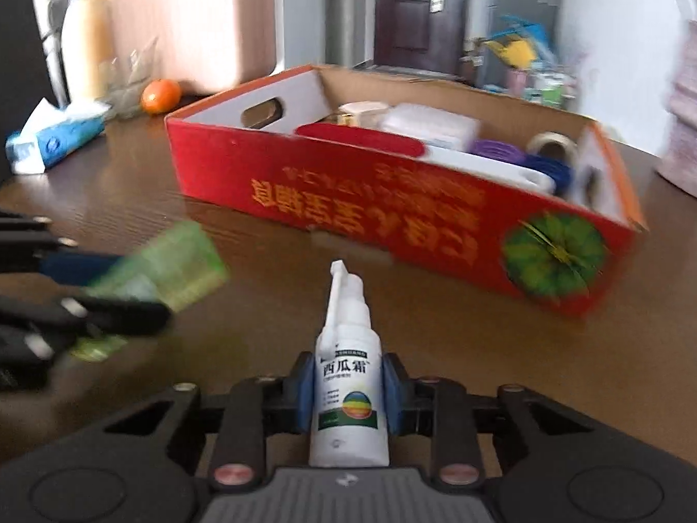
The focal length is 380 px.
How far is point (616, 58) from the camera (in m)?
1.073
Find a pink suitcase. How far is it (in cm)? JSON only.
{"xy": [211, 16], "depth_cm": 46.1}
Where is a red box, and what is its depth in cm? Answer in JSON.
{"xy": [548, 249], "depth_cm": 18.4}
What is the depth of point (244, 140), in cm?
23.4
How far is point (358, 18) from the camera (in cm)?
370.6
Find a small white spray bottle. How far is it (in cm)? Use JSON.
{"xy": [348, 433], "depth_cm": 10.2}
